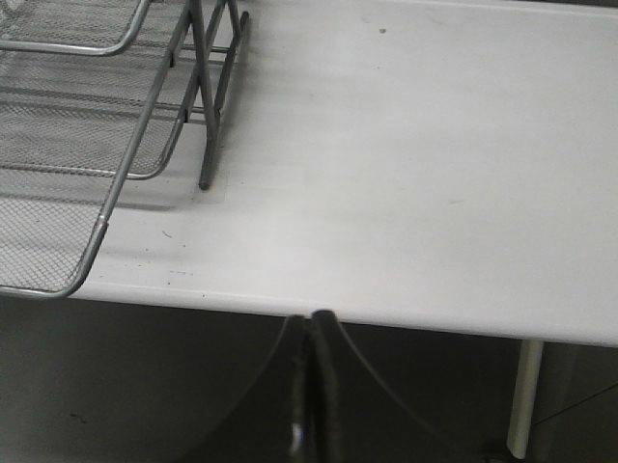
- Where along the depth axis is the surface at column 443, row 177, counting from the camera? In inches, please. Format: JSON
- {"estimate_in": 18.9}
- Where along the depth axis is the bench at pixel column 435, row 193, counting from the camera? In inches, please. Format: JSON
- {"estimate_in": 18.4}
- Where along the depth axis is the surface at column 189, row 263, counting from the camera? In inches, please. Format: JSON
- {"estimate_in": 16.5}
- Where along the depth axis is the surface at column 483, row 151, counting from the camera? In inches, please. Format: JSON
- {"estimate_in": 19.6}
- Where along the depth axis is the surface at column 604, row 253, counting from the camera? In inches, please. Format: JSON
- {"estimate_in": 17.1}
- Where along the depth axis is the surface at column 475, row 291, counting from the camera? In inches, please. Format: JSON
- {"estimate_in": 16.1}
